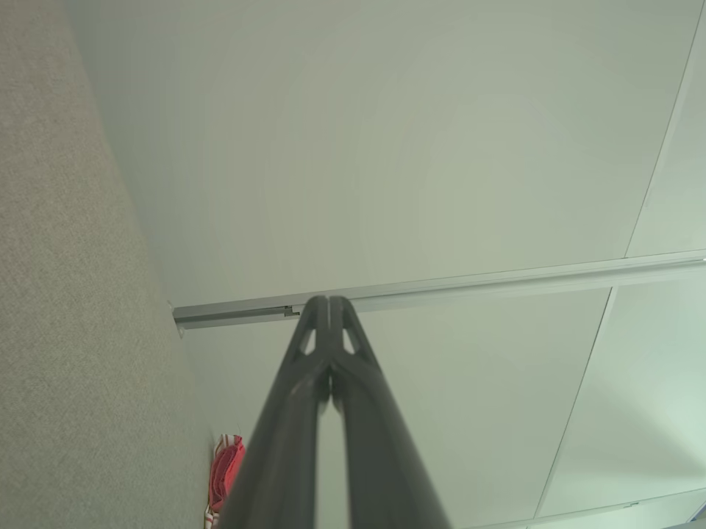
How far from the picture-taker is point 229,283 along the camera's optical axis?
72.5 centimetres

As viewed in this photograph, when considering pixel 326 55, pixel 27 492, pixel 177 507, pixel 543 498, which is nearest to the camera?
pixel 27 492

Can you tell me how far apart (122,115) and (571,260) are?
91.1 cm

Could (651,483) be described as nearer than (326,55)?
No

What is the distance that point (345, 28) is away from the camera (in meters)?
0.568

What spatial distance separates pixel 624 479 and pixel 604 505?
157mm

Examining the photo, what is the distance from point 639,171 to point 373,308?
23.63 inches

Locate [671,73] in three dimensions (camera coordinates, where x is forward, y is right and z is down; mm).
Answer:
(656, 570, -343)

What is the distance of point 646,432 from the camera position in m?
1.109

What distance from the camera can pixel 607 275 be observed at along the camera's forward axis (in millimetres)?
829

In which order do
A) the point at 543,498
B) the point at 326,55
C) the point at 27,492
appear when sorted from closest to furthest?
the point at 27,492
the point at 326,55
the point at 543,498

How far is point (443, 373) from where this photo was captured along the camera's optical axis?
90.4 cm

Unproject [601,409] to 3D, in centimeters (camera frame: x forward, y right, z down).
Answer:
(103.6, 71.7, 42.0)

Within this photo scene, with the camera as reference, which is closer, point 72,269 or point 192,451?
point 72,269

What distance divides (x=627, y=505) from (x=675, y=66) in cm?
148.3

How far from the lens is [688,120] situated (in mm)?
697

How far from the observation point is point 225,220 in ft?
2.185

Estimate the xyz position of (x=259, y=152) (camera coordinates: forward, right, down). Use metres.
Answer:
(0.627, -0.163, -0.194)

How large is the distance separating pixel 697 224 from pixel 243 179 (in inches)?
38.23

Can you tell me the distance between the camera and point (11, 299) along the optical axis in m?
0.188

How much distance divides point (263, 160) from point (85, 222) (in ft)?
1.286

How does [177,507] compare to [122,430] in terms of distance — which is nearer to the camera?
[122,430]

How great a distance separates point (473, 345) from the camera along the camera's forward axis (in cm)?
87.7
